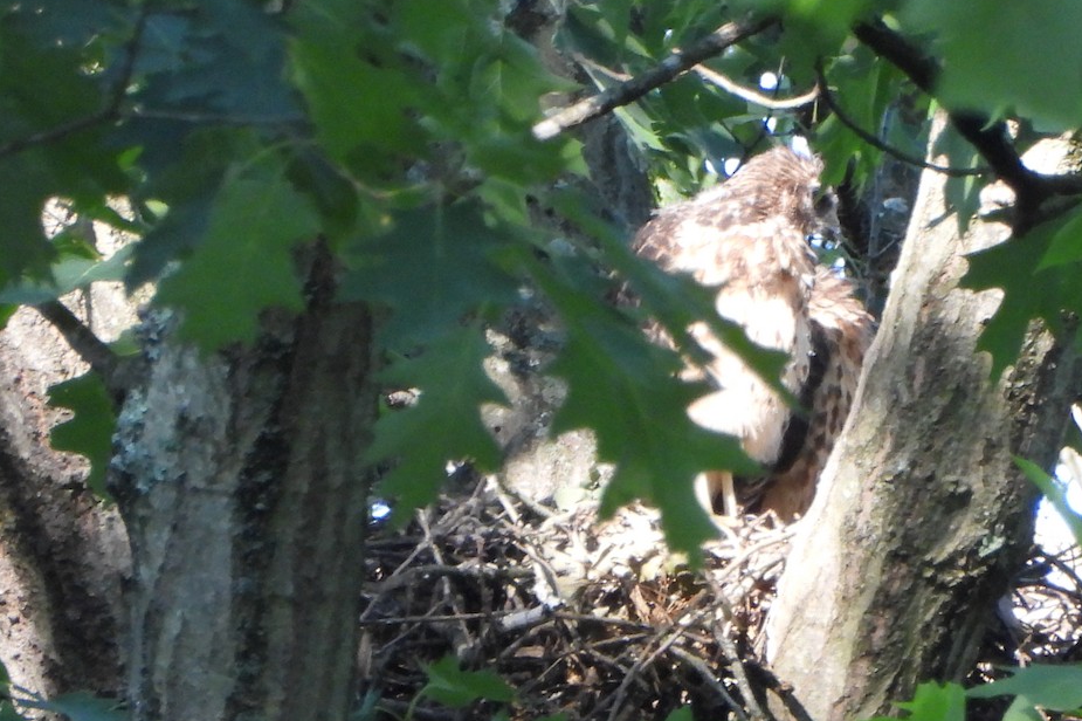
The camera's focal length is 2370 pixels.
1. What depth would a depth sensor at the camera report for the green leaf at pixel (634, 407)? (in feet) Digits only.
4.4
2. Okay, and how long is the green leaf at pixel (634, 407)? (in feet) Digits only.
0.6
